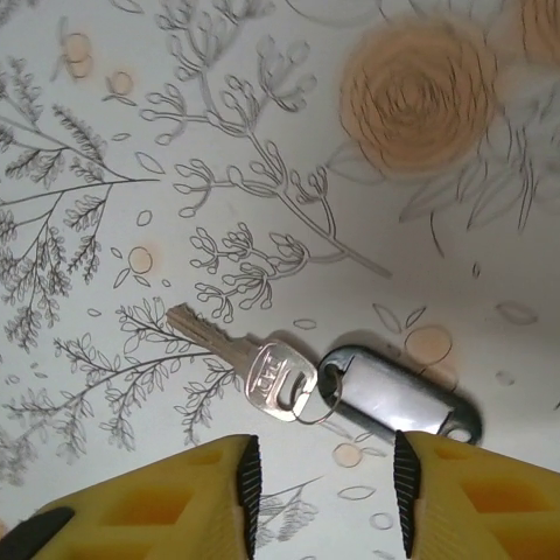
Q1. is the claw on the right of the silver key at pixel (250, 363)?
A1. yep

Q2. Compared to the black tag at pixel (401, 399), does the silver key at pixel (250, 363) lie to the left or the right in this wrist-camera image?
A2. left

